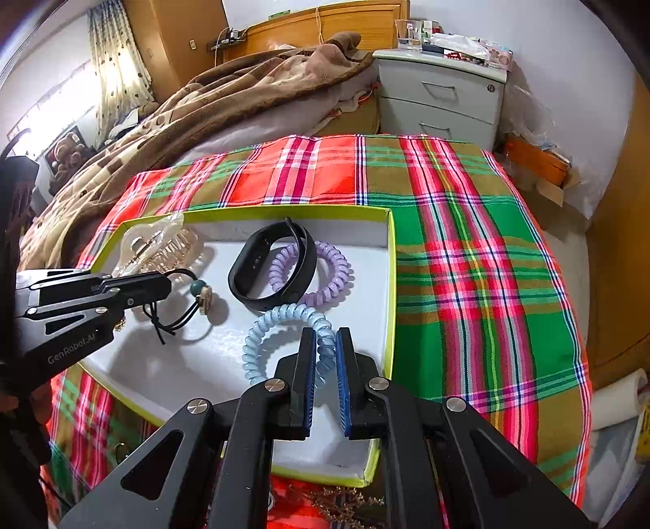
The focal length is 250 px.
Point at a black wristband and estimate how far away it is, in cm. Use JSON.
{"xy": [247, 267], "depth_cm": 16.2}
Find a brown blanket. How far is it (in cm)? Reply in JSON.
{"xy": [154, 145], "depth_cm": 40.8}
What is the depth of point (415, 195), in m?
0.20
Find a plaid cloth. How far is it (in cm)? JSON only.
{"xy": [488, 331], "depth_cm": 12.7}
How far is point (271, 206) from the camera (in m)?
0.17
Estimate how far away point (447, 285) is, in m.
0.15
